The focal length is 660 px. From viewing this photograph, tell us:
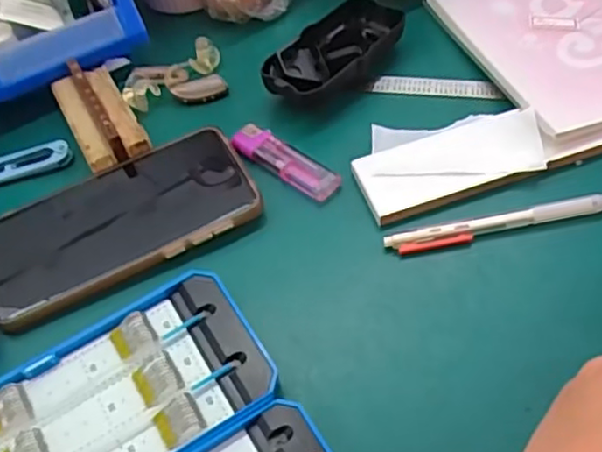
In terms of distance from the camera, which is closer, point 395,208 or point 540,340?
point 540,340

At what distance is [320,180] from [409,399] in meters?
0.147

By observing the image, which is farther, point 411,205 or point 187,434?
point 411,205

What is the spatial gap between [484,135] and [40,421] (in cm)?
29.9

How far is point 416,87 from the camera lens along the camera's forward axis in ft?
1.535

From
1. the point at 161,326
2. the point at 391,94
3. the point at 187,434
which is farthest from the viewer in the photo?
the point at 391,94

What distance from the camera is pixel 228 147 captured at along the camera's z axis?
16.94 inches

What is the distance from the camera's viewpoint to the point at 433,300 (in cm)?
36.4

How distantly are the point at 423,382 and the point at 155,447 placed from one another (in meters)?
0.137

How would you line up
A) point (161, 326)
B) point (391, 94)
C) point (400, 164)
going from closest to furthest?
point (161, 326), point (400, 164), point (391, 94)

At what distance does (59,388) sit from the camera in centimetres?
34.6

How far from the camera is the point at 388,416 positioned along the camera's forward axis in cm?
32.7

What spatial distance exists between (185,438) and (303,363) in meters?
0.068

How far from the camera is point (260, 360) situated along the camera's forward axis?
336 mm

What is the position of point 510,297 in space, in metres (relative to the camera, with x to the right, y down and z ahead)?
(0.114, 0.039, 0.358)

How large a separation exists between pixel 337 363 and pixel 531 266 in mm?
122

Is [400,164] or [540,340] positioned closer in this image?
[540,340]

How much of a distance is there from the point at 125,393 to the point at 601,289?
0.258 metres

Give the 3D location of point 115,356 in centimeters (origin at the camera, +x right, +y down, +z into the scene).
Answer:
(-9.8, 6.9, 35.4)

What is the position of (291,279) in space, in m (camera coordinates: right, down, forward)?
(-0.005, 0.030, 0.375)

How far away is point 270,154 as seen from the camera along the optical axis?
0.433 metres

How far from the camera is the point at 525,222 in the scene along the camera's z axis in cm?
38.1

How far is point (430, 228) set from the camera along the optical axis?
38.0 centimetres
